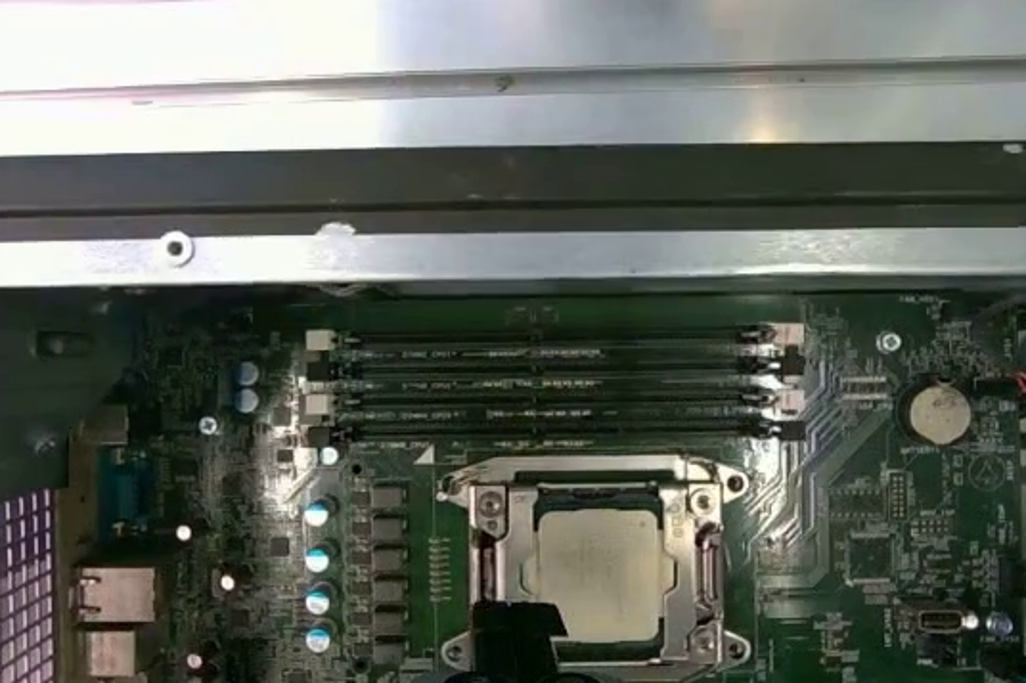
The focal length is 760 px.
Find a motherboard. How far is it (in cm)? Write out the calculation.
Pixel: (758, 492)
Opposite edges: (99, 512), (1017, 545)
Span in the image = √((1017 − 99)² + (545 − 512)²) = 919 px
Actual span ≈ 30.8 cm
Depth = focal length × actual span / span in the image = 760 × 30.8 / 919 = 25.5 cm
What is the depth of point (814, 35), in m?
0.28
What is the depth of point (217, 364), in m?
0.26
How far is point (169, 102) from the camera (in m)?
0.28
